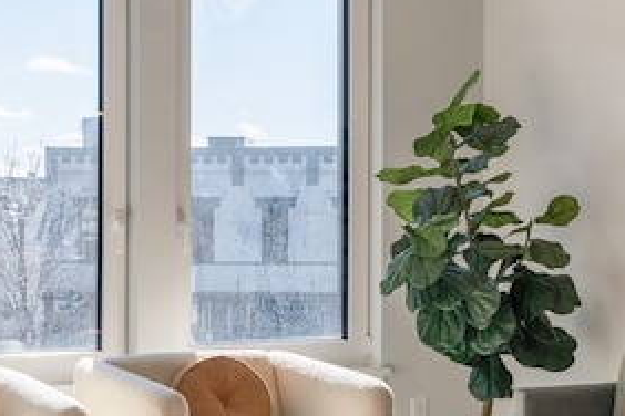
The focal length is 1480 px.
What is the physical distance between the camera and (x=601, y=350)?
5.24 meters

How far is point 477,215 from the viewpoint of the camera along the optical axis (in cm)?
512

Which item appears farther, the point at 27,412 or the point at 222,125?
the point at 222,125

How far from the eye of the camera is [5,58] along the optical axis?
5.12 m

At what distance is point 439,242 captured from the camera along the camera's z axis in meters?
4.88

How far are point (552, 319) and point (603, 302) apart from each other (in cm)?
27

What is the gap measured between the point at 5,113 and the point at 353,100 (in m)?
1.37

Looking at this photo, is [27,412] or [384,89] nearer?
[27,412]

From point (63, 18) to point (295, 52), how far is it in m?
0.94

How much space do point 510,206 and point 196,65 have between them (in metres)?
1.31

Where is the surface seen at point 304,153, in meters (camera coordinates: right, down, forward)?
(-0.03, -0.21, 5.67)

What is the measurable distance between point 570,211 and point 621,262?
266 millimetres

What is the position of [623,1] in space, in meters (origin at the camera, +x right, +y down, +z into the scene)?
(1.09, -0.72, 5.18)

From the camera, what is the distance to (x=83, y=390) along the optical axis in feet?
15.5

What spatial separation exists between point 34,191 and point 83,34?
59 centimetres

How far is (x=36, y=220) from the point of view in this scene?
513cm

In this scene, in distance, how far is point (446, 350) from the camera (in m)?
5.09

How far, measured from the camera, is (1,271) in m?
5.06

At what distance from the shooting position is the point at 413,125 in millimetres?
5755

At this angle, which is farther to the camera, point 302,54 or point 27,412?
point 302,54

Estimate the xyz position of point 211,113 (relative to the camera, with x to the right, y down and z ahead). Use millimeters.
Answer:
(-372, -347, 5486)
